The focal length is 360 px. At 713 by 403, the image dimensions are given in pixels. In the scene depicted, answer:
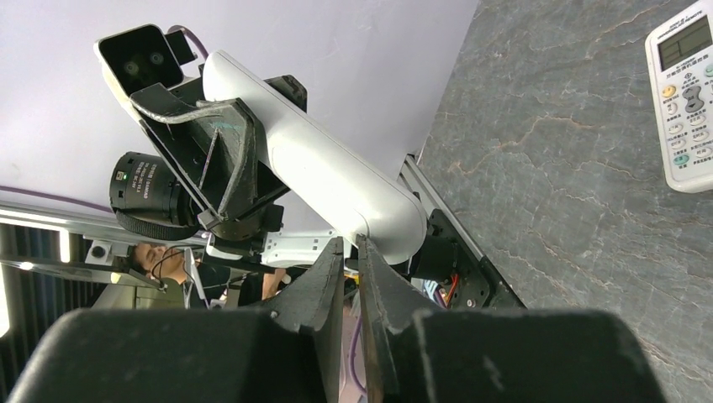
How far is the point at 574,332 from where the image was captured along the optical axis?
0.032 metres

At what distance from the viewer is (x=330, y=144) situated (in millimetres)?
154

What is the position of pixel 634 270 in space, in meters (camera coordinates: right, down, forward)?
(0.214, 0.053, 0.275)

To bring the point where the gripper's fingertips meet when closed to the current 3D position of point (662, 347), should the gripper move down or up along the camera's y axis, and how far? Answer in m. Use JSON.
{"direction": "down", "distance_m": 0.083}

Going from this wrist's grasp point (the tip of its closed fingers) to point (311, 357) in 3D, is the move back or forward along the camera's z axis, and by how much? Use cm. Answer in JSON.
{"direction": "back", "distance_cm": 9.3}

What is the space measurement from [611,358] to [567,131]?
15.51 inches

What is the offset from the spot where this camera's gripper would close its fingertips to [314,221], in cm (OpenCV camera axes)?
(-8.6, 2.5, 64.7)

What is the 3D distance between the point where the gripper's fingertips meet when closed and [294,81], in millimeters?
79

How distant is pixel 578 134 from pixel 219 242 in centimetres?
36.1

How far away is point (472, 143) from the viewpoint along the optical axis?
0.532 m

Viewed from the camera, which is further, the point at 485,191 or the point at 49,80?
the point at 49,80

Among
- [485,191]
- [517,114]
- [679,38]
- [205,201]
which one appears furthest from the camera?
[485,191]

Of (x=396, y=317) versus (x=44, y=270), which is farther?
(x=44, y=270)

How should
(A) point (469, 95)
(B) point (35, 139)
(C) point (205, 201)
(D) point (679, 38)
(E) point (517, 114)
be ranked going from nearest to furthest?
1. (C) point (205, 201)
2. (D) point (679, 38)
3. (E) point (517, 114)
4. (A) point (469, 95)
5. (B) point (35, 139)

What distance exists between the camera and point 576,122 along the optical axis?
355 millimetres

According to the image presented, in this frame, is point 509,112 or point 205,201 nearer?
point 205,201

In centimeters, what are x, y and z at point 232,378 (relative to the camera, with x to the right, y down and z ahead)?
(-1.1, 1.6, 3.2)

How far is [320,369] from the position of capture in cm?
6.8

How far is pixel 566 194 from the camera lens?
1.150 feet

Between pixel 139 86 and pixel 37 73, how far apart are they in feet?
1.770

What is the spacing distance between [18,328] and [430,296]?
4.043m

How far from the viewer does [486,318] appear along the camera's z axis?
0.110ft

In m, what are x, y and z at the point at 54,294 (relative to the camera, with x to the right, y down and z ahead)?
(-2.924, 0.899, 3.501)

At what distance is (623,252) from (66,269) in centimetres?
87.5

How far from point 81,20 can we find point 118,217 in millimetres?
482

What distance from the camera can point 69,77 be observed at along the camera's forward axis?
0.613 meters

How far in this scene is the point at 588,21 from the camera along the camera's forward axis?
364mm
